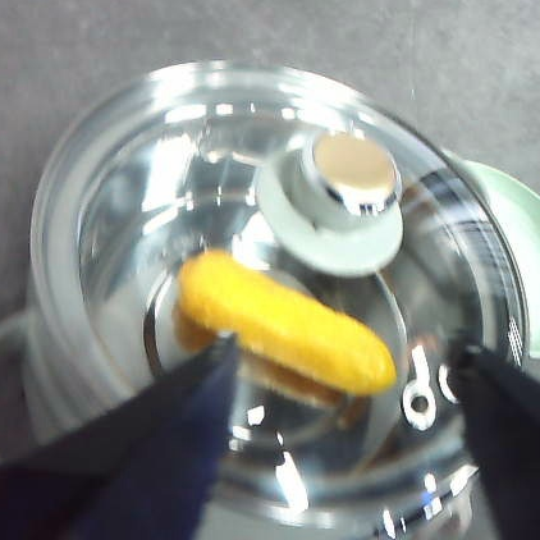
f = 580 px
Operator: Sliding the camera sideways to get the lid out of the shot quickest, which way should it move, right or left?
Robot: right
Operator: To place a cup beside the corn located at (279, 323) on the side away from the handle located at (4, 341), should it go right or left of the corn in the image?
Robot: right
Operator: Assuming the lens faces south, is the handle east or west of the lid?
Robot: east
